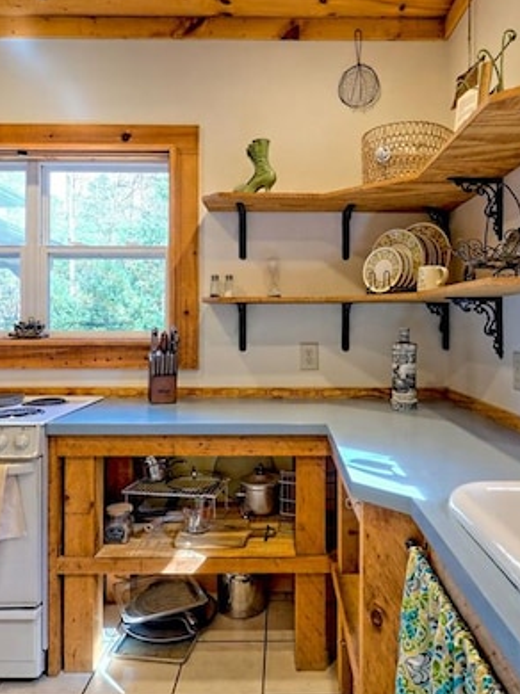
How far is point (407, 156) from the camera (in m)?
2.104
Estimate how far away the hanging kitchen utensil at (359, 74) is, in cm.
243.4
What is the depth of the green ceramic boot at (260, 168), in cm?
223.5
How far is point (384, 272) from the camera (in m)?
2.227
